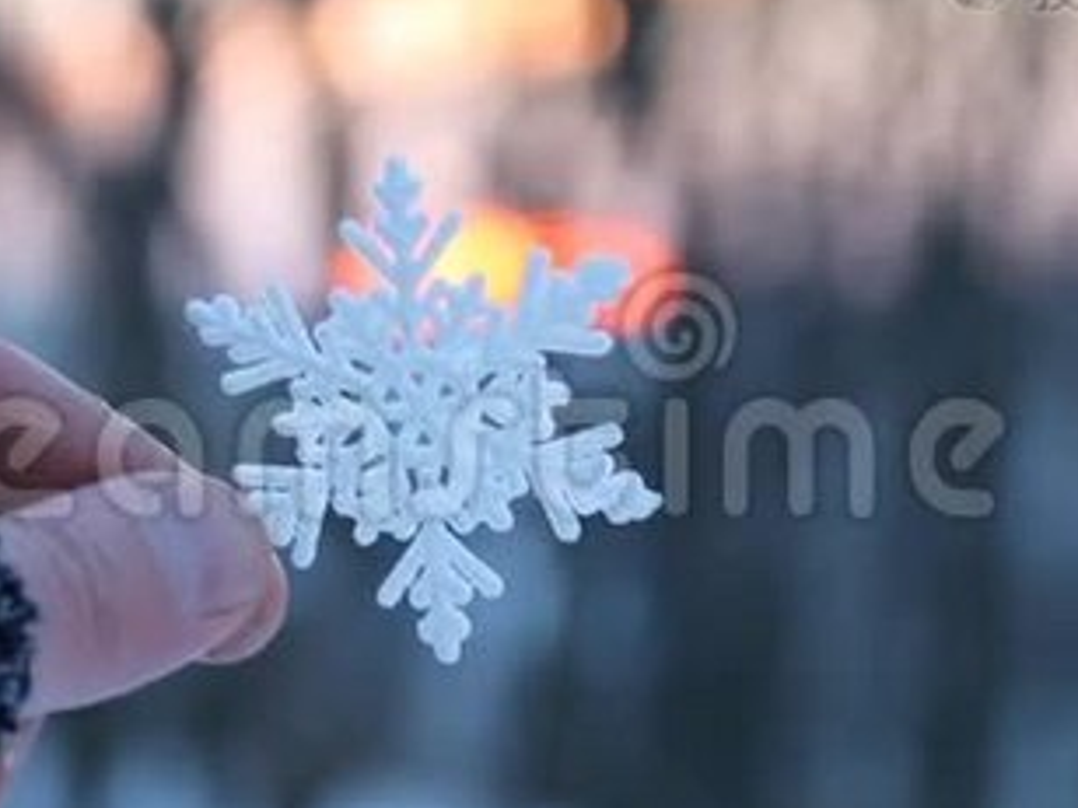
Query: Q: distance between the white snowflake ornament @ (425, 410) and the spot at (680, 400)?
Result: 0.192 m
Query: Camera distance of the spot at (568, 498)?
Result: 0.397 m
Query: The white snowflake ornament @ (425, 410): more than 0.2 m from the lens or not? (yes/no)
Result: yes
Query: How far do you reckon the spot at (649, 397) is from the spot at (568, 498)?
Result: 0.172 m
Query: From where the camera stands, is the spot at (523, 428) or the spot at (680, 400) closer?
Result: the spot at (523, 428)
Query: What depth does the camera see the spot at (649, 397) at?
Result: 0.568 m
